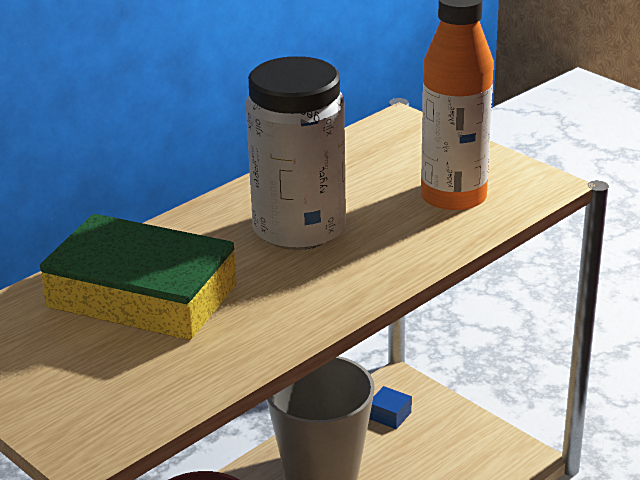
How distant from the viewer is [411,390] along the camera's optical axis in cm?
123.3

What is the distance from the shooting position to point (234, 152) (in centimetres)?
166.0

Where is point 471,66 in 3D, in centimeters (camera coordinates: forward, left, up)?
(92.6, -10.3, 11.8)

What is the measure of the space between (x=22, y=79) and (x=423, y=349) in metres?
0.501

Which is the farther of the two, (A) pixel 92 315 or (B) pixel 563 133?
(B) pixel 563 133

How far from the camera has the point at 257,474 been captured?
3.746 ft

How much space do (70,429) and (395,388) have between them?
0.500 meters

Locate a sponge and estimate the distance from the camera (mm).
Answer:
[139,275], 857 mm

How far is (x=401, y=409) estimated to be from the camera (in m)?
1.184

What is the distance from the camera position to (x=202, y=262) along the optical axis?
0.868m

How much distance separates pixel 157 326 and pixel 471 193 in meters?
0.259

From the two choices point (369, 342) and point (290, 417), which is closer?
point (290, 417)

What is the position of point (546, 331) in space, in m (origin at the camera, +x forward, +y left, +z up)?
(1.325, -0.221, -0.089)

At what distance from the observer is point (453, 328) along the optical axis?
1.333 meters

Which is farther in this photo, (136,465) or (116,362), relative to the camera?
(116,362)

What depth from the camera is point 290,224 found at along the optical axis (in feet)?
3.033

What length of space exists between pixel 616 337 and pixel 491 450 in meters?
0.225

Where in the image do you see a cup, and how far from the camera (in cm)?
[323, 439], 106.9 cm

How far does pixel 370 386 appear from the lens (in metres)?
1.095
